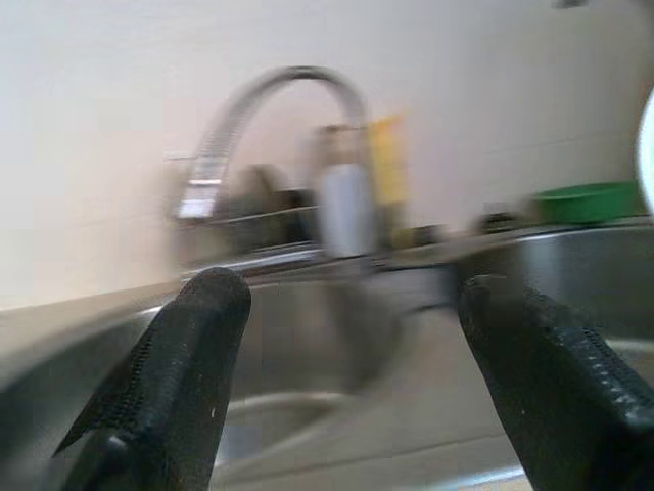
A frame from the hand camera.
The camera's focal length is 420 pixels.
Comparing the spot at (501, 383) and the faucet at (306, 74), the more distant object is the faucet at (306, 74).
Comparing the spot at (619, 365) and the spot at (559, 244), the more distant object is the spot at (559, 244).
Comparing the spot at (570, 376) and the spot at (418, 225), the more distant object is the spot at (418, 225).
